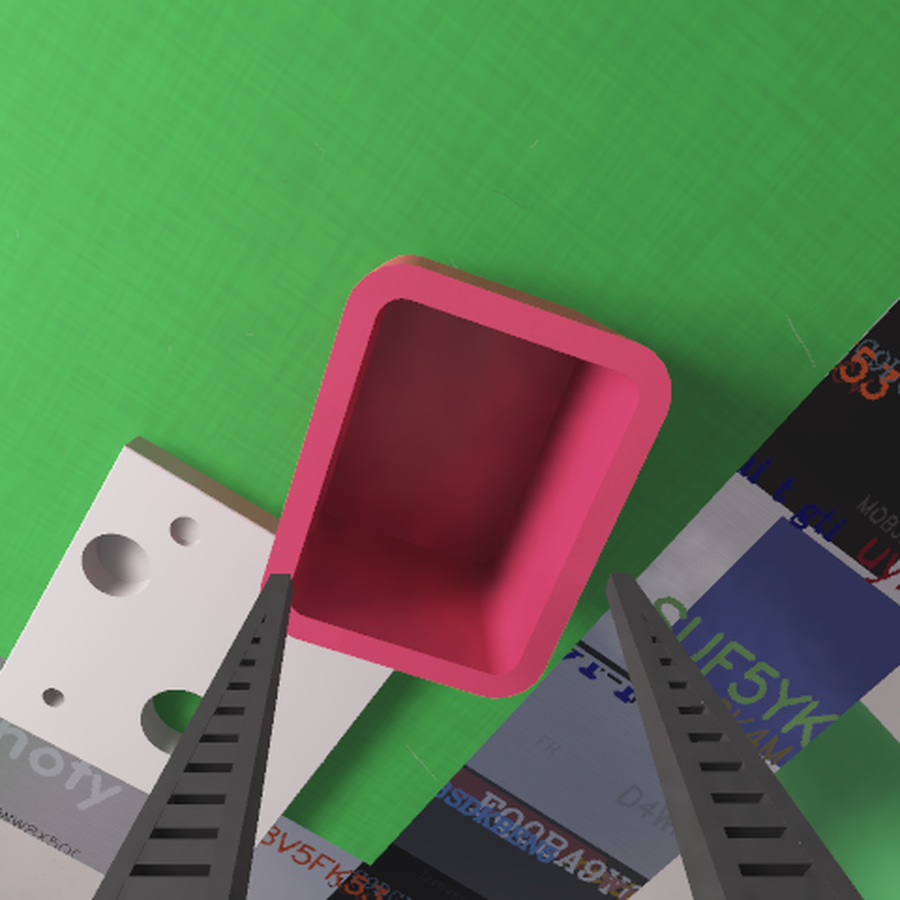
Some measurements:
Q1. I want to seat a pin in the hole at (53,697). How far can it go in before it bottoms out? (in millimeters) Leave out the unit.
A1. 7

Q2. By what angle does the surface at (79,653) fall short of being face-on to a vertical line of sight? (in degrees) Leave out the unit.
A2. 0

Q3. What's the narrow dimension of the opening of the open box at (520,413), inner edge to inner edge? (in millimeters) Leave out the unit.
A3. 68

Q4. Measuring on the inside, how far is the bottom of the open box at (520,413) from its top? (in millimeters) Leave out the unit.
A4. 68

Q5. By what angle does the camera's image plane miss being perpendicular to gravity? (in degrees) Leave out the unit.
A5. 18

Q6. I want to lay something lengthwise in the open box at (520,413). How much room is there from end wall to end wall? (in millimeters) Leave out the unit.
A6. 92

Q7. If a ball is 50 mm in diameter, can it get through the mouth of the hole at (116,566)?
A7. No.

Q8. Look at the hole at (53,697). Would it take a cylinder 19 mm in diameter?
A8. No.

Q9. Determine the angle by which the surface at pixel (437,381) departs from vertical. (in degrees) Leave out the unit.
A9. 90

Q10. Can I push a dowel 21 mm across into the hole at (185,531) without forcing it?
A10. No.

